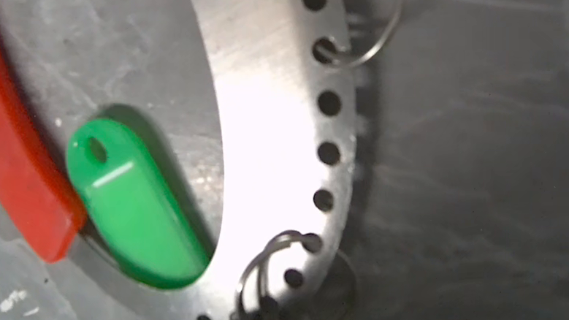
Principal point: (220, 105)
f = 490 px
Tell me the x, y and z of the green key as seen from the camera, in centimetres, with x right, y down, z forward.
(-3.0, 1.5, 10.3)
